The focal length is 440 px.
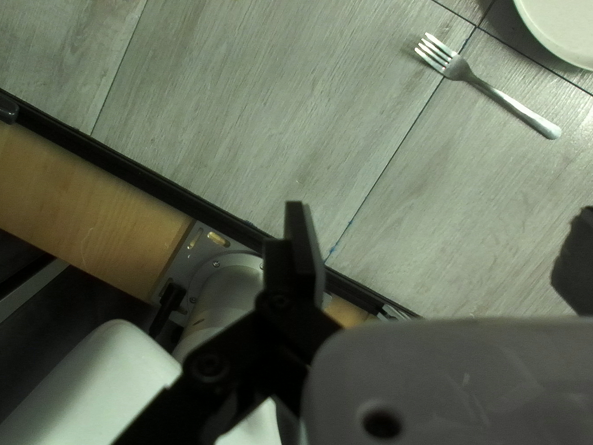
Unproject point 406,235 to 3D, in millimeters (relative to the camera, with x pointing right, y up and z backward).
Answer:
(126, -14, -525)

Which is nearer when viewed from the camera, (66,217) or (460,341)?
(460,341)

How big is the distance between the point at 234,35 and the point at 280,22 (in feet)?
0.161

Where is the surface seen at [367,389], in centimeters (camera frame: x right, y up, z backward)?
(1.1, -2.6, -7.2)

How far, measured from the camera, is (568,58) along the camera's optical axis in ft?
1.504

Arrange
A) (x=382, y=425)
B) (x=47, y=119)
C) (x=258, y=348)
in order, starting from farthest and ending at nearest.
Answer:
(x=47, y=119)
(x=258, y=348)
(x=382, y=425)

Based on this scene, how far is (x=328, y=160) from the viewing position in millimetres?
499

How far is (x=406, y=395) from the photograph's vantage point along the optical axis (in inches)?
2.79

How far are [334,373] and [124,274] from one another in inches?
20.13

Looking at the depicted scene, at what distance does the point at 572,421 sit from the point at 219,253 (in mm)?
476

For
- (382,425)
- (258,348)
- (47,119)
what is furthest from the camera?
(47,119)

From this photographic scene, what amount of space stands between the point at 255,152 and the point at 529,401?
44.5 centimetres

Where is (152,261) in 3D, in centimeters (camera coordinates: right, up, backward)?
(-17.6, -4.8, -52.9)

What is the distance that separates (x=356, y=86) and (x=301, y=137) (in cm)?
7.8

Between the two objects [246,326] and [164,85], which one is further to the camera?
[164,85]

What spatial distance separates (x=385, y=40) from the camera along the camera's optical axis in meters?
0.465

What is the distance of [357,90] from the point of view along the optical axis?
1.571 ft

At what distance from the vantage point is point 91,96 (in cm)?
47.3

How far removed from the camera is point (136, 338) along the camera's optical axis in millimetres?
258

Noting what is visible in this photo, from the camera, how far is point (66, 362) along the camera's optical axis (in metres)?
0.248

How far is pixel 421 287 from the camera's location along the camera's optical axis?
0.544 m

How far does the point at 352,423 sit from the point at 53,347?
731 millimetres

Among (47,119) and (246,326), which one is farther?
(47,119)
